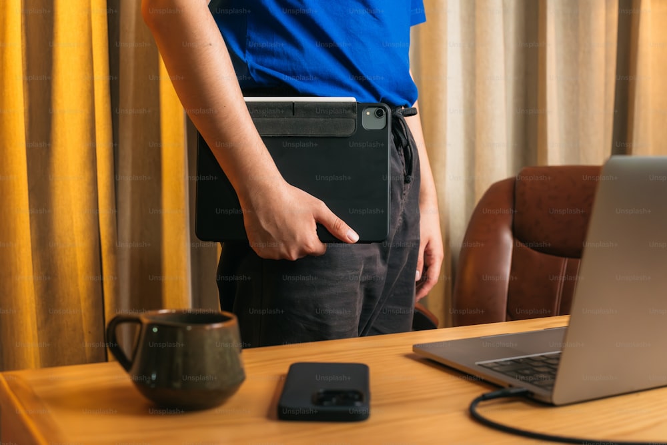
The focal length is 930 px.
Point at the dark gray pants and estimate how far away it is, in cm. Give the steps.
Position in the image: (333, 275)
Endpoints: (241, 335), (419, 219)
Size in pixels = sqrt((419 - 241)**2 + (335 - 219)**2) = 212 px
True size ~ 26.1 cm
Depth = focal length * true size / size in pixels = 930 * 26.1 / 212 = 114.5 cm
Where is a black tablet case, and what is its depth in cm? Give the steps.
Position in the image: (308, 167)
Endpoints: (197, 187), (388, 152)
Size in pixels = sqrt((388 - 197)**2 + (187 - 152)**2) = 194 px
True size ~ 23.6 cm
Depth = focal length * true size / size in pixels = 930 * 23.6 / 194 = 113.1 cm
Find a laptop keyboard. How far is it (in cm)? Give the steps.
Position in the image: (529, 368)
Endpoints: (477, 363), (557, 369)
Size in pixels = sqrt((557 - 477)**2 + (369 - 363)**2) = 80 px
True size ~ 7.9 cm
Depth = focal length * true size / size in pixels = 930 * 7.9 / 80 = 91.8 cm
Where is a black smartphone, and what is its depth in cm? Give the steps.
Position in the image: (325, 392)
Endpoints: (280, 395), (369, 389)
Size in pixels = sqrt((369 - 280)**2 + (395 - 389)**2) = 89 px
True size ~ 8.1 cm
Depth = focal length * true size / size in pixels = 930 * 8.1 / 89 = 84.6 cm
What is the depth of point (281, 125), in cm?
112.3
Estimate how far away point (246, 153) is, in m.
1.060
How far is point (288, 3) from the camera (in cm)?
116.0
